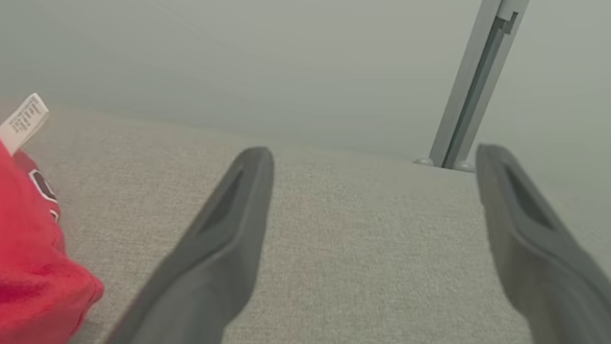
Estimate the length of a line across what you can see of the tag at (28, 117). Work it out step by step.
True size ≈ 3.0 cm
Edges: (3, 143), (43, 103)
Apparent size = √((43 − 3)² + (143 − 103)²) = 57 px
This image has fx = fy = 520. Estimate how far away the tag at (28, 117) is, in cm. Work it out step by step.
Depth = focal length × true size / apparent size = 520 × 3.0 / 57 = 27.4 cm
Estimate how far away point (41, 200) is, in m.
0.27
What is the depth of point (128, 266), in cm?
28.4
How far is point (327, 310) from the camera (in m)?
0.29
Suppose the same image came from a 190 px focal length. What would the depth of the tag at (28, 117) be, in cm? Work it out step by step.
Depth = focal length × true size / apparent size = 190 × 3.0 / 57 = 10.0 cm
